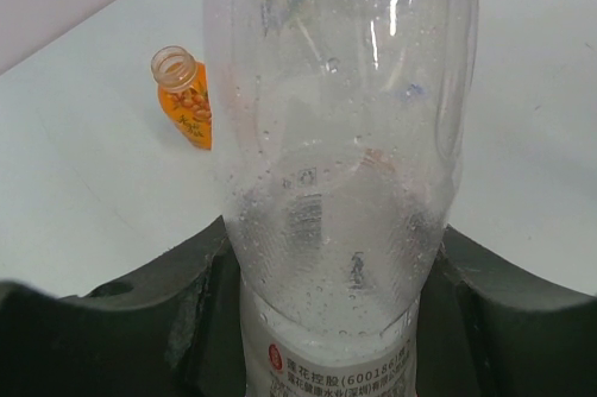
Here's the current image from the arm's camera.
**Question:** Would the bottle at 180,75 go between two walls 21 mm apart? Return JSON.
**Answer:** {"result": false}

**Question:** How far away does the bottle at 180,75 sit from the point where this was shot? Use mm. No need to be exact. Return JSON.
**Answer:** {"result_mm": 431}

